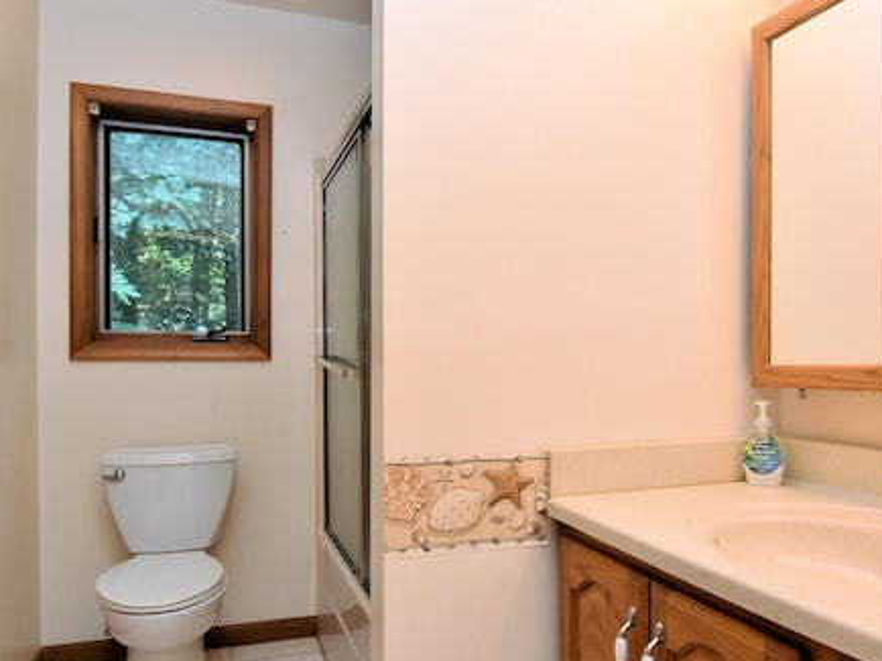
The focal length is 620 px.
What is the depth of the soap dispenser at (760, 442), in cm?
142.1
